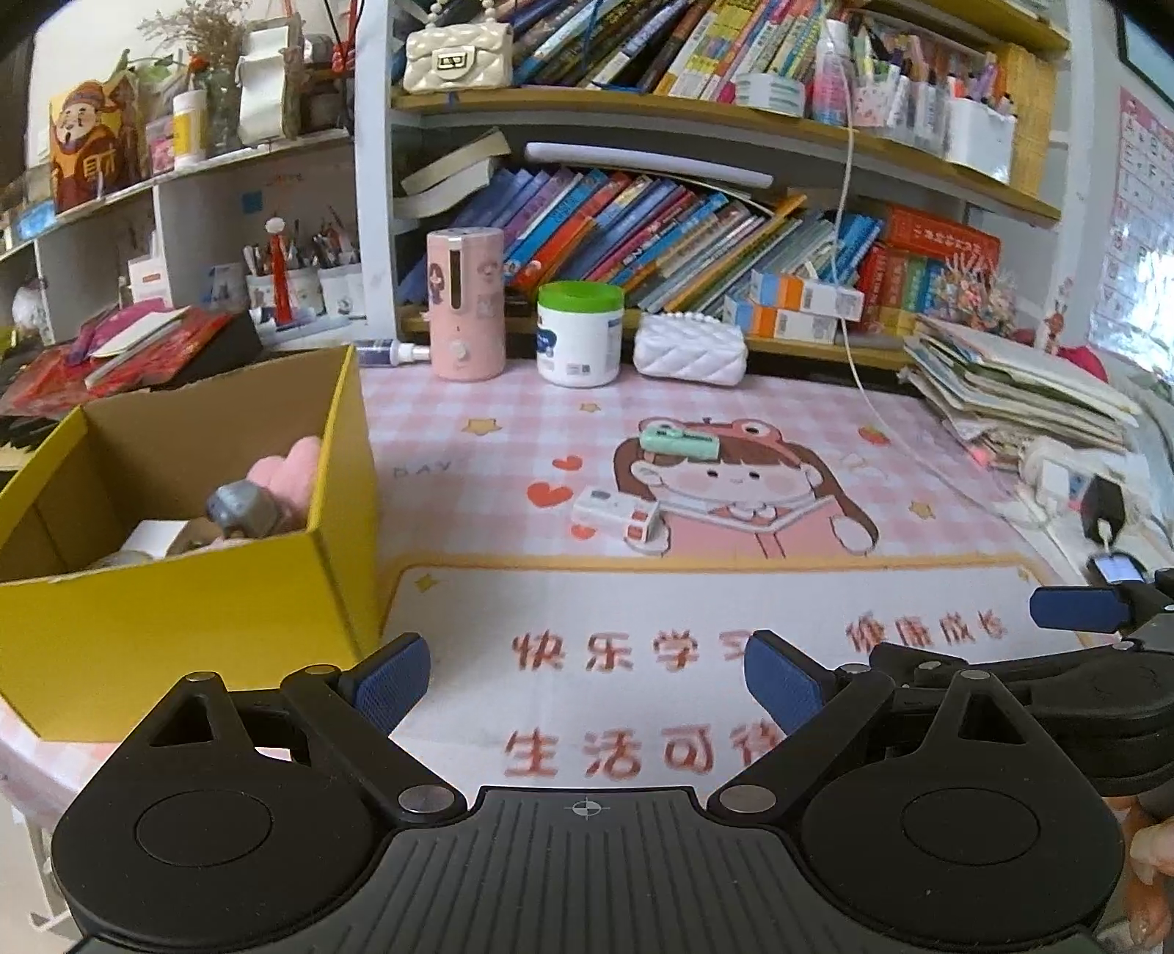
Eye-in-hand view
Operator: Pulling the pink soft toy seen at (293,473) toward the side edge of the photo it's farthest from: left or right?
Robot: right
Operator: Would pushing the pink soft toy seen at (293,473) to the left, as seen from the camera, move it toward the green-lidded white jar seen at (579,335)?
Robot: no
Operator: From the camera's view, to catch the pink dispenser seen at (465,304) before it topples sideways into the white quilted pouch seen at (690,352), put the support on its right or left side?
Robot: right
